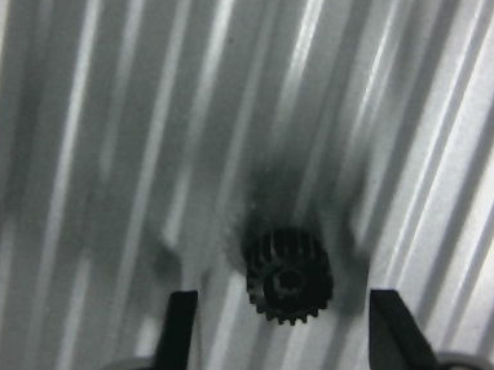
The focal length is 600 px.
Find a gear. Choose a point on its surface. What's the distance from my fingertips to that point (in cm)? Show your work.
Where the fingertips would meet: at (283, 325), depth ~ 16.0 cm
Gear: at (290, 283), depth ~ 15.0 cm
Ahead = object depth - fingertip depth = 15.0 - 16.0 = -1.0 cm
Right of the fingertips ~ 0.1 cm
Down from the fingertips ~ -1.4 cm
Total distance = sqrt(ahead**2 + right**2 + down**2) = sqrt((-1.0)**2 + 0.1**2 + (-1.4)**2) = 1.7 cm
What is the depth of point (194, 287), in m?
0.16
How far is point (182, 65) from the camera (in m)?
0.14
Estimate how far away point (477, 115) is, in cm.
14.9
